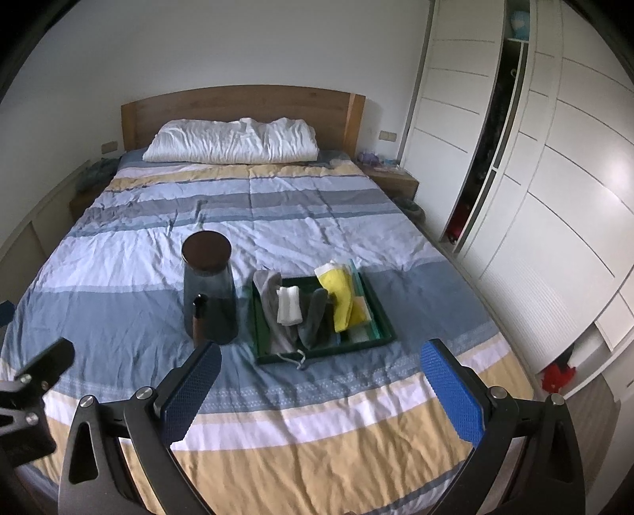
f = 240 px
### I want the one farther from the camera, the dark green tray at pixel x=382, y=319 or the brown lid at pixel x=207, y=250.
dark green tray

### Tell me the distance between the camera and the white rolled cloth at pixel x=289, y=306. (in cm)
55.7

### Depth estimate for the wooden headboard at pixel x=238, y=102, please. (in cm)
138.4

